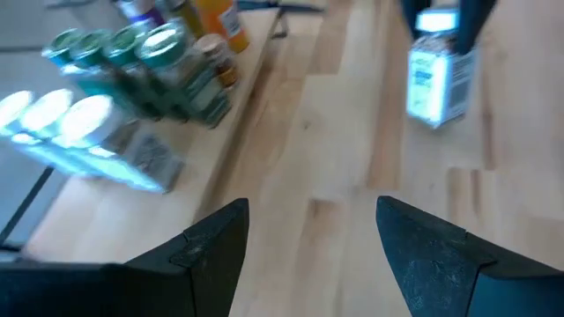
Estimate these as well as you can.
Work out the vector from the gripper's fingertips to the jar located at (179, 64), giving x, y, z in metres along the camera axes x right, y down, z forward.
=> [-0.105, -0.107, 0.150]
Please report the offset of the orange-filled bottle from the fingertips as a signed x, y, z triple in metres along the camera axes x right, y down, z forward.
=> [-0.095, -0.189, 0.238]
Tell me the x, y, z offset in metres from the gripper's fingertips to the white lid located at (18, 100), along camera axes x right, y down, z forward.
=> [-0.258, -0.076, 0.155]
